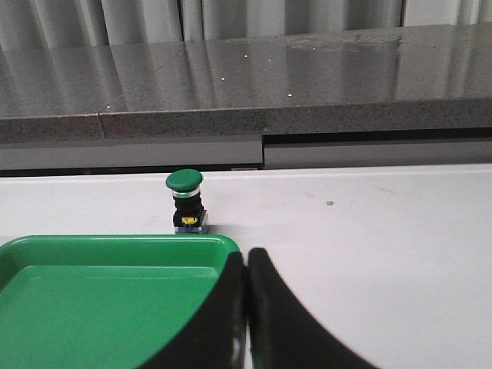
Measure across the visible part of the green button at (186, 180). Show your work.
Real span: about 3.6 cm
Opposite edges: (166, 180), (201, 180)
Span in the image = 201 - 166 = 35 px
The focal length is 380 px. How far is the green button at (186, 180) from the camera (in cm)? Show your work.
Distance from the camera = focal length * real span / span in the image = 380 * 3.6 / 35 = 39.1 cm
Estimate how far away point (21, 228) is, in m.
0.470
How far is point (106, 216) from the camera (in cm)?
47.8
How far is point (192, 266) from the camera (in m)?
0.380
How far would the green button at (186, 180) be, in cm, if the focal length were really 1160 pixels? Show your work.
Distance from the camera = focal length * real span / span in the image = 1160 * 3.6 / 35 = 119.3 cm
